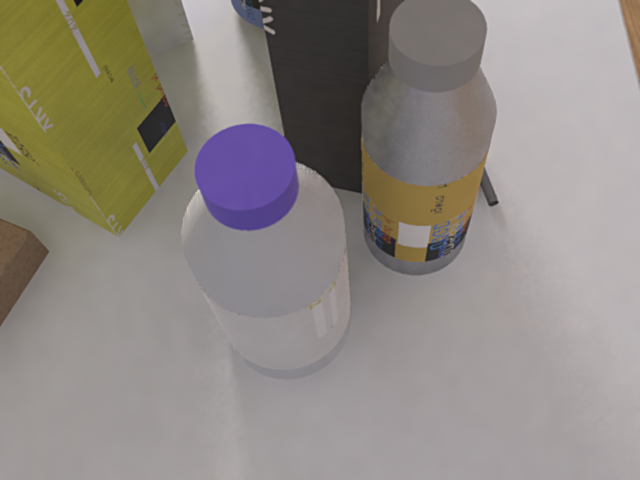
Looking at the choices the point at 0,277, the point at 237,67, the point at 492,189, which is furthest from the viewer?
the point at 237,67

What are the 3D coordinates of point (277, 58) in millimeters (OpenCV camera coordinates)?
(-16, -70, 284)

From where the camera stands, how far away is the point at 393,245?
1.047ft

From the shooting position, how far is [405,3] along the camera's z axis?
0.233 m

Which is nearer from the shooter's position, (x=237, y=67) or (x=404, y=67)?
(x=404, y=67)

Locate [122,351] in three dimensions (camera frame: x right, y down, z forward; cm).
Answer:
(-8.9, 5.0, 33.4)

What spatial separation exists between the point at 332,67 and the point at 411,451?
15.9cm

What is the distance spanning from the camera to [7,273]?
1.092ft

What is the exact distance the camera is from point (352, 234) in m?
0.352

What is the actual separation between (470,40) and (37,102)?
0.154 meters

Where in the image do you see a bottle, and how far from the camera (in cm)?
(426,135), 24.7 cm

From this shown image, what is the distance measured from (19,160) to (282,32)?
150 millimetres

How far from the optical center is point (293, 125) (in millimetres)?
323

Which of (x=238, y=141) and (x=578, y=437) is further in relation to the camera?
(x=578, y=437)

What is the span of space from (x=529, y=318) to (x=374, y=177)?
104 millimetres

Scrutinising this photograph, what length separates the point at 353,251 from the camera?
0.349 m

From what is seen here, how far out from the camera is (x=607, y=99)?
1.238ft

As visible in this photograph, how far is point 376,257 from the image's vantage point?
13.55 inches
